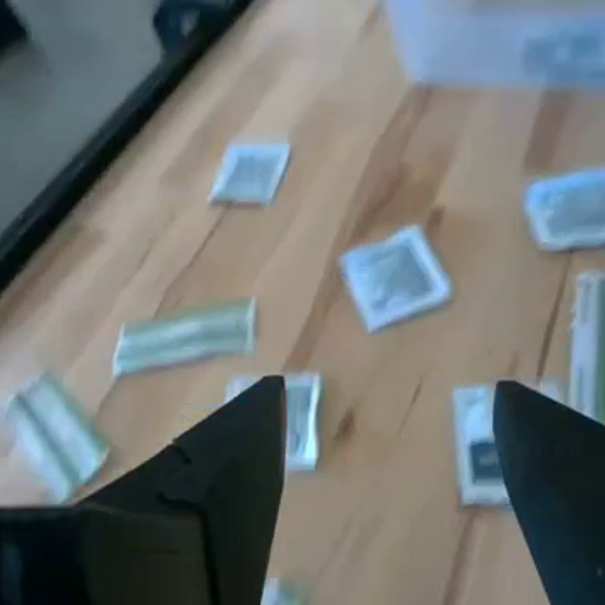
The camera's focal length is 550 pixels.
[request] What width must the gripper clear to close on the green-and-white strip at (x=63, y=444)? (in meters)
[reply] roughly 0.036 metres
